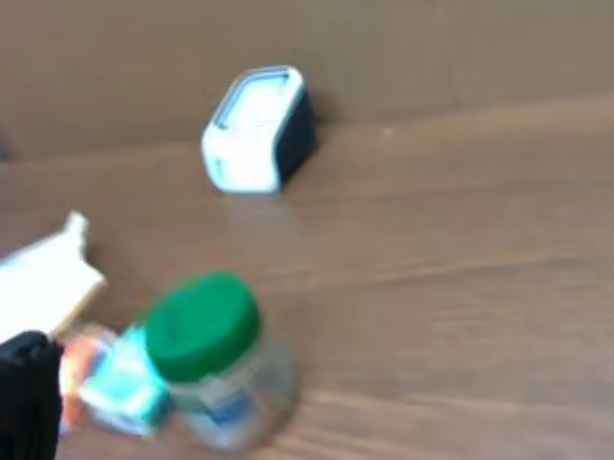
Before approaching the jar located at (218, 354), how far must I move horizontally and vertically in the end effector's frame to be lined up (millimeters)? 80 mm left, then 155 mm down.
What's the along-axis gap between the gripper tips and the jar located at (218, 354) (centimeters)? 16.4 cm.
